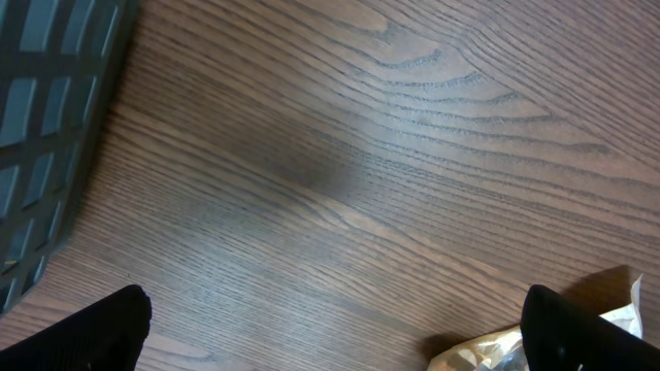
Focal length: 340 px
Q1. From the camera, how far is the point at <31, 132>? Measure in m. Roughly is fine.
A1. I'd say 0.13 m.

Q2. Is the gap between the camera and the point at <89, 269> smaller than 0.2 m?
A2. no

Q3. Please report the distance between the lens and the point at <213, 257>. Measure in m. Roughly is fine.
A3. The camera is 0.25 m from the point at <213, 257>.

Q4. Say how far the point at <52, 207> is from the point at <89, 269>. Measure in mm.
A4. Somewhere around 92 mm.

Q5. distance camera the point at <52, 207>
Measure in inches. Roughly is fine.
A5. The point at <52, 207> sits about 7 in away.

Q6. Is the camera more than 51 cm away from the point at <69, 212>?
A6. no

